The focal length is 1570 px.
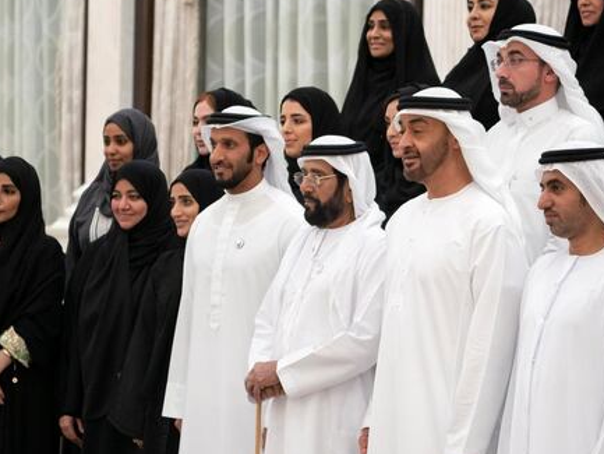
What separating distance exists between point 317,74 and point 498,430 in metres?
4.71

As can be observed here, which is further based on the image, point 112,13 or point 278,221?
point 112,13

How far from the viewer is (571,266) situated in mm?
4219

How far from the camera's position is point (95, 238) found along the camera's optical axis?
260 inches

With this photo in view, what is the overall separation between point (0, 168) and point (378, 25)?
1661 millimetres

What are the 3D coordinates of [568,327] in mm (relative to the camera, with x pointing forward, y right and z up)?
(4117, 705, -265)

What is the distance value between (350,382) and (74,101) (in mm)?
5297

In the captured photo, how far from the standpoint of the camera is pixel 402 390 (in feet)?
15.1

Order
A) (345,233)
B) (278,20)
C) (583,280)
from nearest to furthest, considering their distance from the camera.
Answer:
(583,280) < (345,233) < (278,20)

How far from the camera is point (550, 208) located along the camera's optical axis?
420 centimetres

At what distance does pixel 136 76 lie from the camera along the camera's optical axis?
9681 millimetres

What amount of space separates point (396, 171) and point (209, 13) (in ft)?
13.4

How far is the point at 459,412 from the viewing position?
14.5 ft

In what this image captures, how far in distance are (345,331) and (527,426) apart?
3.00 ft

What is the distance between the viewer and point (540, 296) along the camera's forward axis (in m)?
4.24

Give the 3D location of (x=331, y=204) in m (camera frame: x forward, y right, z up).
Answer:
(5.07, 0.09, 0.07)

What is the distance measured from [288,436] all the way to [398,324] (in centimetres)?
60

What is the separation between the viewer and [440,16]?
7.72 m

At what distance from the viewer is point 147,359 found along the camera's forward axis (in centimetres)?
565

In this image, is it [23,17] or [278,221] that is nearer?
[278,221]

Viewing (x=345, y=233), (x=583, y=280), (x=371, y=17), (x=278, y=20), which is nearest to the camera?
(x=583, y=280)

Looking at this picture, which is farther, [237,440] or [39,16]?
[39,16]

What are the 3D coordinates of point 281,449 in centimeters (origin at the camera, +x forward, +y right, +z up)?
(503, -7, -71)
